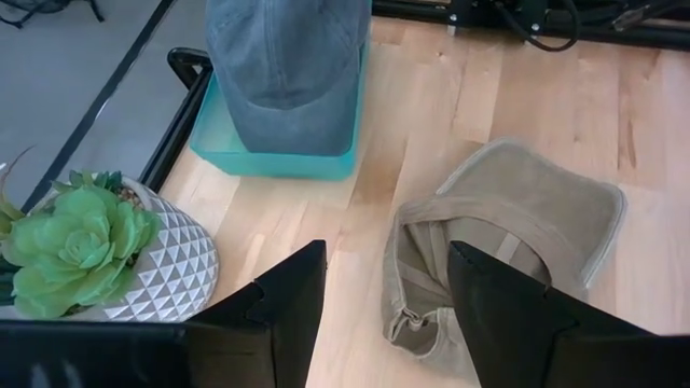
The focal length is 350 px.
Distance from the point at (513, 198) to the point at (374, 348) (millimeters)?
About 223 mm

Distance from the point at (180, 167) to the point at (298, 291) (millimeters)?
About 440 mm

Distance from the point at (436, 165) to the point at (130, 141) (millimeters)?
About 1618 mm

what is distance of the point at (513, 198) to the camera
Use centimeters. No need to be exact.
About 39 cm

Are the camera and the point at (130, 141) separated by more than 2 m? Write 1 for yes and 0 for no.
0

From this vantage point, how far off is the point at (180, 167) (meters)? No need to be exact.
About 0.46 m

